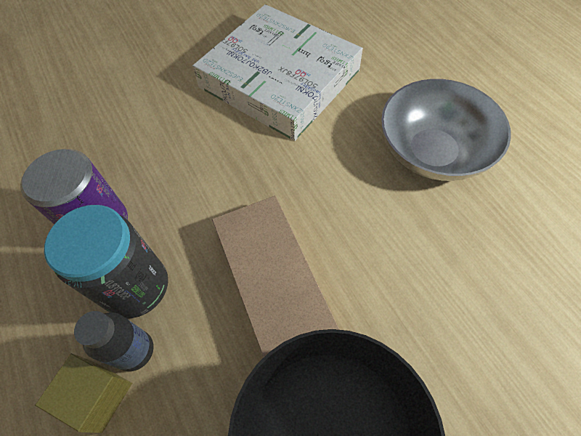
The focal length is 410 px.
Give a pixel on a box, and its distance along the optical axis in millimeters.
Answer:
(271, 274), 449 millimeters

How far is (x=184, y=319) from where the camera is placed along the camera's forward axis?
46.1cm

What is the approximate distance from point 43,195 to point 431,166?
1.518 feet

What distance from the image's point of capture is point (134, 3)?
741mm

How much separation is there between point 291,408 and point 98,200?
0.992 ft

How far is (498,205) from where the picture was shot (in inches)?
20.51

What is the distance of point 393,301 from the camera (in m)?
0.47

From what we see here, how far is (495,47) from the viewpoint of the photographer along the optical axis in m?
0.66

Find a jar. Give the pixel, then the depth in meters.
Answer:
(106, 261), 0.355 meters

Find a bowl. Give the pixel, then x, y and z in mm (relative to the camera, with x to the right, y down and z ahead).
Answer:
(445, 129), at (220, -125, 577)

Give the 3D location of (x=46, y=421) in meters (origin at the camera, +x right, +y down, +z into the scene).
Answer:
(-0.249, 0.207, 0.414)

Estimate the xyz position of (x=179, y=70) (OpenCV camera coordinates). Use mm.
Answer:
(-179, -238, 655)

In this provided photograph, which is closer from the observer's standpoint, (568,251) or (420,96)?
(568,251)

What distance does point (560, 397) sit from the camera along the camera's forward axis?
413mm

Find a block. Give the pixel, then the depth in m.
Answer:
(83,394), 0.378 m

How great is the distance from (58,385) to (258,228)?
25.0cm

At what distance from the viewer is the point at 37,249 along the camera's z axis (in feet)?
1.67

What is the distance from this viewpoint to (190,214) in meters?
0.53

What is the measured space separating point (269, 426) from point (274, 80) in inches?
17.25

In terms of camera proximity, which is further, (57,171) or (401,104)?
(401,104)

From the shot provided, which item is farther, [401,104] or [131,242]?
[401,104]
